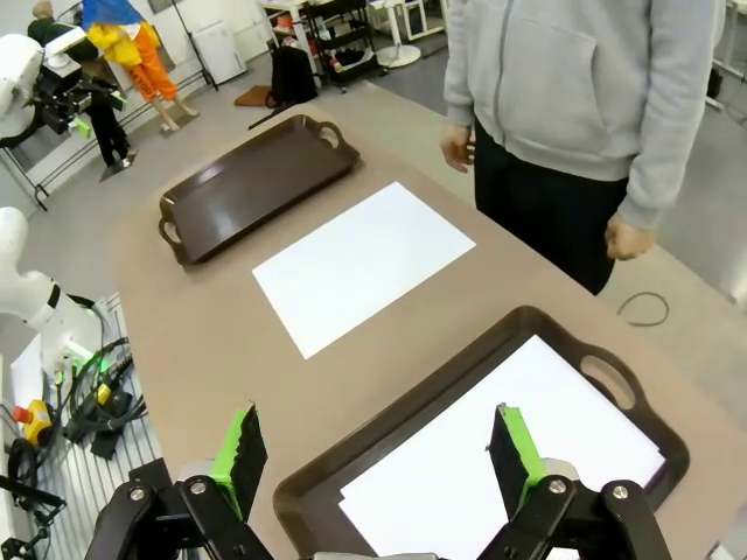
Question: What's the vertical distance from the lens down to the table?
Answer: Approx. 18.3 inches

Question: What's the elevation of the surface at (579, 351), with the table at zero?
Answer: Approx. 0.8 inches

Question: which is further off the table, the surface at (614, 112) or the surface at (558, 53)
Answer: The surface at (558, 53)

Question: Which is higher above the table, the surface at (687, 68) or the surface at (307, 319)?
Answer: The surface at (687, 68)

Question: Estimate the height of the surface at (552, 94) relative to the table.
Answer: Approx. 6.4 inches

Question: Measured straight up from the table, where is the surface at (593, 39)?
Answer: Approx. 10.2 inches

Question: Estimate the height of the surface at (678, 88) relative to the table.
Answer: Approx. 8.5 inches

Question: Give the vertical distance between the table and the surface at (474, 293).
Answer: Approx. 0.0 inches

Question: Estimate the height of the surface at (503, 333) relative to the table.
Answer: Approx. 0.7 inches

